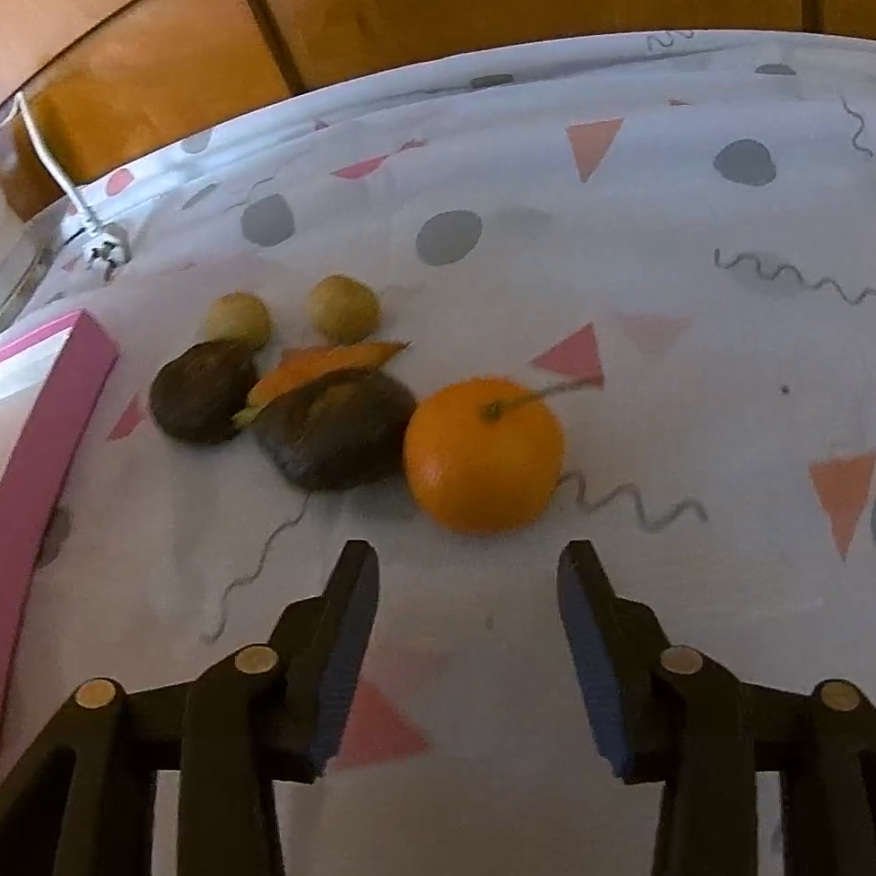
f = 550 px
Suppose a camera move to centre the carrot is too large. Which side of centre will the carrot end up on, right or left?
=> right
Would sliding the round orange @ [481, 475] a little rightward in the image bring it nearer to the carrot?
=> no
